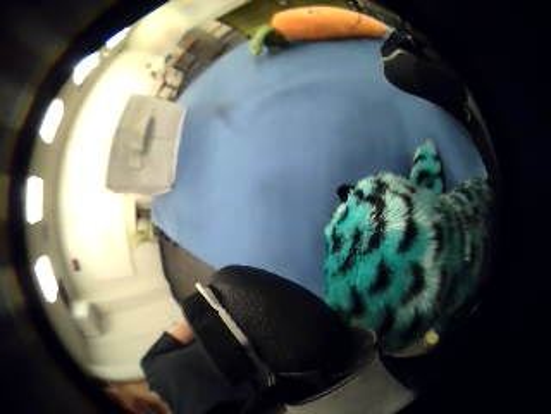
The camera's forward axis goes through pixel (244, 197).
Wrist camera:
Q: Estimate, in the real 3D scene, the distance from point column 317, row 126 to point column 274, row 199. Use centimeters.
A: The distance is about 7.5 centimeters.
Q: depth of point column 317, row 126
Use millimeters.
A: Roughly 94 millimeters.
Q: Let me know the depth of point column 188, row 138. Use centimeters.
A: The camera is 25.5 centimeters from point column 188, row 138.
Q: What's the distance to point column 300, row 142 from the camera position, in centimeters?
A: I'd estimate 10.6 centimeters.
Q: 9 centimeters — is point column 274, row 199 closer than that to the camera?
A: No
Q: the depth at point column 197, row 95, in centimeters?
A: 24.4 centimeters, roughly.
